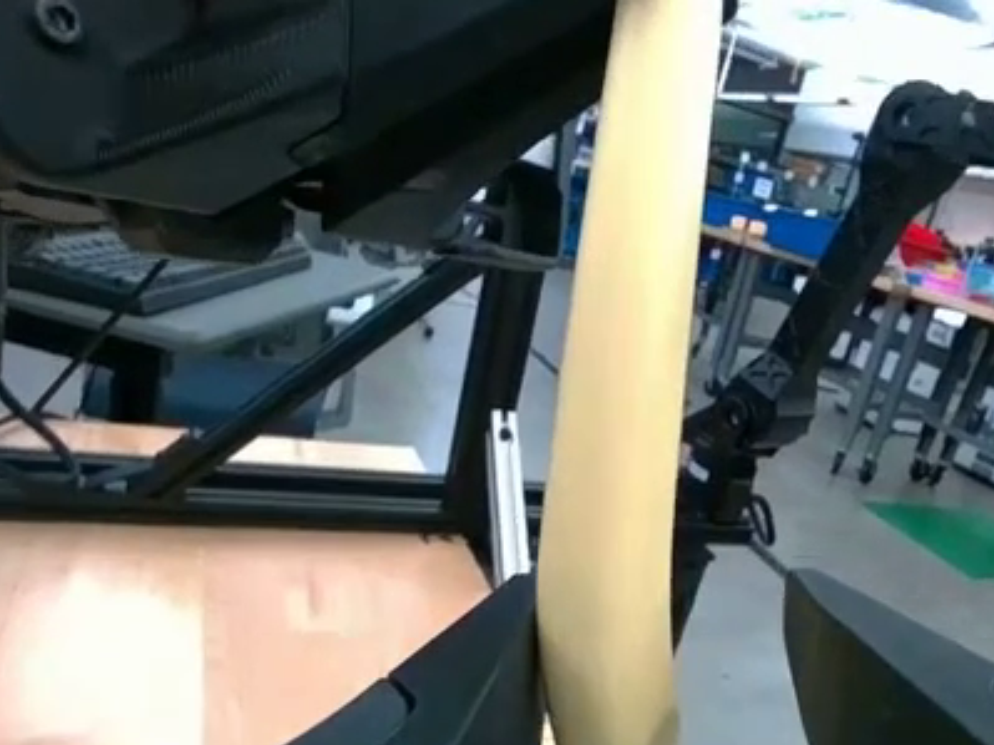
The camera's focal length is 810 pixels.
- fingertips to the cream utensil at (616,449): 1.2 inches
